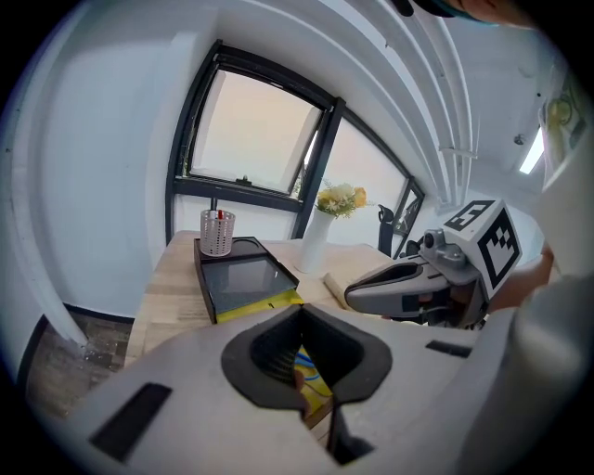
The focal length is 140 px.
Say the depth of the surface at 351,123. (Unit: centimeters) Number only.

98.9

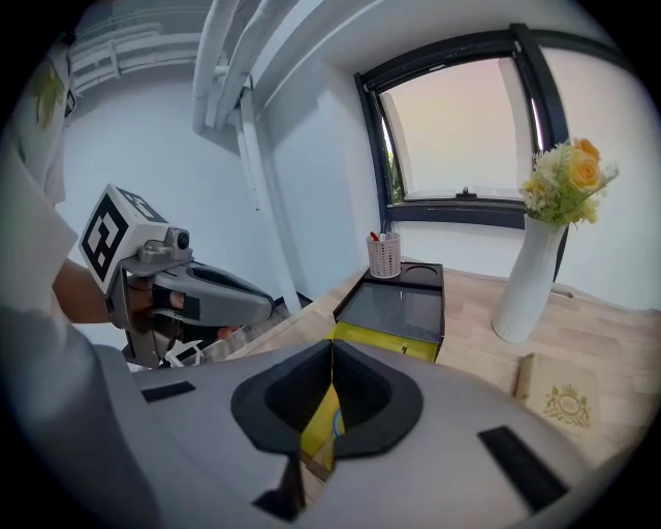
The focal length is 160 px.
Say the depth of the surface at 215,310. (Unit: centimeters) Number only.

10.4

